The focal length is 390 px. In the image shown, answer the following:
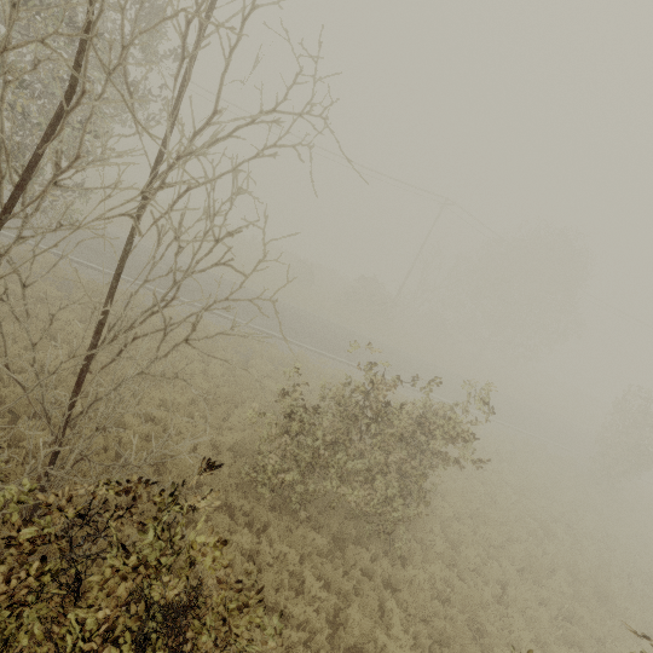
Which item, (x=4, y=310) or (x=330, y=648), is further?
(x=4, y=310)

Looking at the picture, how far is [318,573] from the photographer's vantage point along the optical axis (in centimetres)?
828

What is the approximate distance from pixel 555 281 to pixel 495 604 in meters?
32.8

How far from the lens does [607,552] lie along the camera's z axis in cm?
1543

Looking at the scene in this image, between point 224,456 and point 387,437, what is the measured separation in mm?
4145

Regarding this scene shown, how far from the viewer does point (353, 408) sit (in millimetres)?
8662

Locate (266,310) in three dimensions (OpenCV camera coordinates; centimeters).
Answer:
(-365, -96, 2323)

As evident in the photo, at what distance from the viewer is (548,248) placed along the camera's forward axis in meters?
34.3

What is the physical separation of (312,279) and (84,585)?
31.1m

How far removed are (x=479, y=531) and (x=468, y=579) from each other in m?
2.30

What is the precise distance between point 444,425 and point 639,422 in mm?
20699

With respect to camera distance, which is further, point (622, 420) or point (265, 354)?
point (622, 420)

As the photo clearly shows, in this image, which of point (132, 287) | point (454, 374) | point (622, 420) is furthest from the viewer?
point (454, 374)

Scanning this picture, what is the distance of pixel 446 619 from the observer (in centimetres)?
889

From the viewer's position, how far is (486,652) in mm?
8693

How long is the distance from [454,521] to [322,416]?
6.79 meters

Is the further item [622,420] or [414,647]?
[622,420]

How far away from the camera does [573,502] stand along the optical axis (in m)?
18.3

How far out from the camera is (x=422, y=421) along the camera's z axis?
32.8ft

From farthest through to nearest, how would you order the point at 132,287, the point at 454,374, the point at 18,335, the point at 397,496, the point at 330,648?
the point at 454,374
the point at 132,287
the point at 18,335
the point at 397,496
the point at 330,648

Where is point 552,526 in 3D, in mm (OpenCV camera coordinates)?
(8691, 7756, 15117)

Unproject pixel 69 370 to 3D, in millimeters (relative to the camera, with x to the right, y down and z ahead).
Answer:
(-6740, 1161, 9885)
